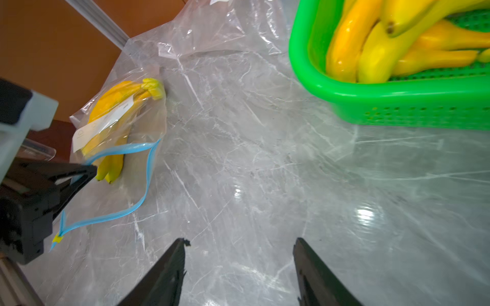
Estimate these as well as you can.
If a tag for the gripper must sit beside it facing away from the banana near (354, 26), should it go on the gripper's right or left side?

Left

When packing items in order from the camera's right side to its left side, would the gripper be packed before the banana?

No

